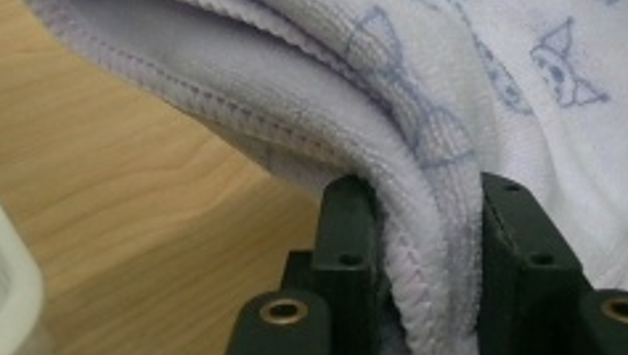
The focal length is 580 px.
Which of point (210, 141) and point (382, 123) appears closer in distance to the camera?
point (382, 123)

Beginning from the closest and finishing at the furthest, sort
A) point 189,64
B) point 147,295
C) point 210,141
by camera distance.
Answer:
point 189,64 → point 147,295 → point 210,141

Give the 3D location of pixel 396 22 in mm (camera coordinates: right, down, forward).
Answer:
(13, -25, 93)

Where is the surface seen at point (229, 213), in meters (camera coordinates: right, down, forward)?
(-0.036, 0.016, 0.253)

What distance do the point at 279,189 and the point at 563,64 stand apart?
0.139 metres

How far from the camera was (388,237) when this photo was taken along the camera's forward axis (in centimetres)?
9.1

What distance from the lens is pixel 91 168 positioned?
0.858 ft

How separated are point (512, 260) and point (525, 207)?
1.4 cm

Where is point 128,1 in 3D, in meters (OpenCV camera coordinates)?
(-0.032, -0.031, 0.103)

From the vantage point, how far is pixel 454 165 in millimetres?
90

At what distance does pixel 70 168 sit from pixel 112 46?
0.170m

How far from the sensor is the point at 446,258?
0.295 feet

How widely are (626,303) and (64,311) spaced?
0.201m

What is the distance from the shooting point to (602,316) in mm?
66

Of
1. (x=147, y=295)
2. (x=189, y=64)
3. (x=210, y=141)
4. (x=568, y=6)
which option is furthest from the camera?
(x=210, y=141)

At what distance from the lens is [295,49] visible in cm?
9.5

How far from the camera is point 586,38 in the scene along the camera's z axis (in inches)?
6.55

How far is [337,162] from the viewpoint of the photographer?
3.90 inches

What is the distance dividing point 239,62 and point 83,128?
0.668 feet

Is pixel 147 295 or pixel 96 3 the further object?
pixel 147 295

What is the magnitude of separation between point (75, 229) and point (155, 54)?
161 mm

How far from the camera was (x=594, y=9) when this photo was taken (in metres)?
0.169
